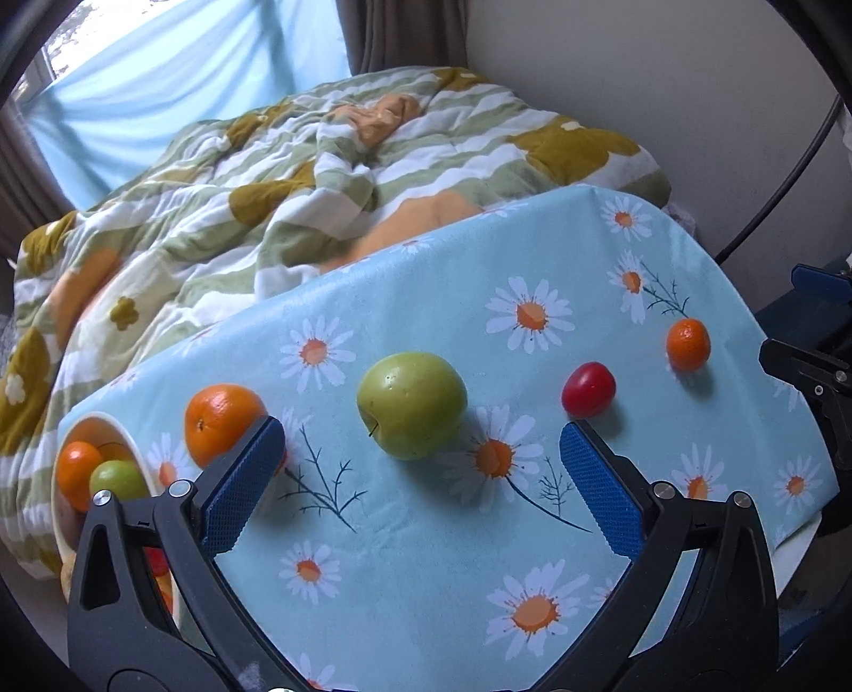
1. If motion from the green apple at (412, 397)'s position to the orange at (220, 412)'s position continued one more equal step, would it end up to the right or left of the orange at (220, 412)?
Left.
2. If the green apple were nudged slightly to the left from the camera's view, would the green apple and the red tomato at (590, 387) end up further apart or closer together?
Further apart.
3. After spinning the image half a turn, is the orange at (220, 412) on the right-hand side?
Yes.
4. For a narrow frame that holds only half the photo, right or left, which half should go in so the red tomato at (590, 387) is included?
Right.
